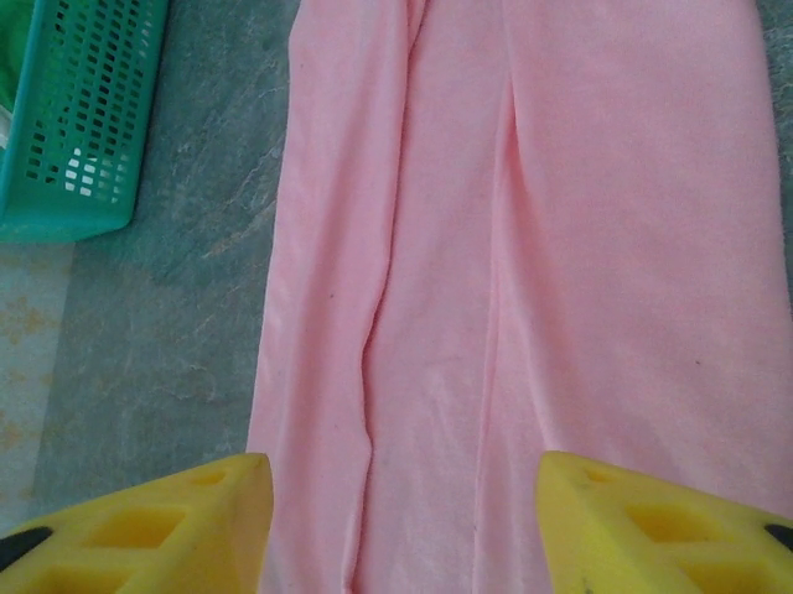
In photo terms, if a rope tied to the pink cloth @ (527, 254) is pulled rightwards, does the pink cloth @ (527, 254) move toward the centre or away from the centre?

away from the centre

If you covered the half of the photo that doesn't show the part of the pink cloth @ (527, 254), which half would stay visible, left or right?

right

